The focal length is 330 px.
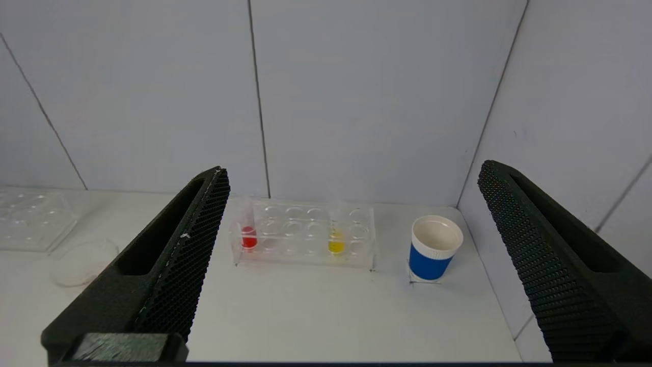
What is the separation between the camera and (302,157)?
2.101 feet

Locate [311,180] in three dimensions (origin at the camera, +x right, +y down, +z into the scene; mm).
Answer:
(-33, -15, 674)

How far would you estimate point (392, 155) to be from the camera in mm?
629

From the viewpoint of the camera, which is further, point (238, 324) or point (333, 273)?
point (333, 273)

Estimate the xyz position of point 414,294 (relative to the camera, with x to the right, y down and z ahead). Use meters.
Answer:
(0.139, 0.172, 0.531)

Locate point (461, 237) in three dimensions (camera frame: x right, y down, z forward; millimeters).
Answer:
(203, 76, 507)

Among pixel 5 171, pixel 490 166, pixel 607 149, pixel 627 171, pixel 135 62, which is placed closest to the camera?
pixel 490 166

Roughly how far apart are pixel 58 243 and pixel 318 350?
50.6cm

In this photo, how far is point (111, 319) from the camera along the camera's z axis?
66 millimetres

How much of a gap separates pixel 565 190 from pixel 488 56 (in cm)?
24.2

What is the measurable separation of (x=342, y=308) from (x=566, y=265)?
464mm

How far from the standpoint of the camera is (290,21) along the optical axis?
48.6 cm

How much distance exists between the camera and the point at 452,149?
0.62 meters

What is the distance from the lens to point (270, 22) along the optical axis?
48.8 cm

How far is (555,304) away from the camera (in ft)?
0.27

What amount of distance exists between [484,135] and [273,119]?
0.38 meters

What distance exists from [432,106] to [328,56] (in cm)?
19.4

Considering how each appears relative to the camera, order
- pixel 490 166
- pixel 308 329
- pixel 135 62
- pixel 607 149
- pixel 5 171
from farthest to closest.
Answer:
pixel 5 171 > pixel 135 62 > pixel 308 329 > pixel 607 149 > pixel 490 166

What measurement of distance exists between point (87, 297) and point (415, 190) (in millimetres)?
653

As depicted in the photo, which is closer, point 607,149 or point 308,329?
point 607,149

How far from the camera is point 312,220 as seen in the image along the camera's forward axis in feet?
2.08

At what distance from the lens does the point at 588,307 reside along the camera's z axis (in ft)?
0.23

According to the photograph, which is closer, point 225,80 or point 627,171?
point 627,171
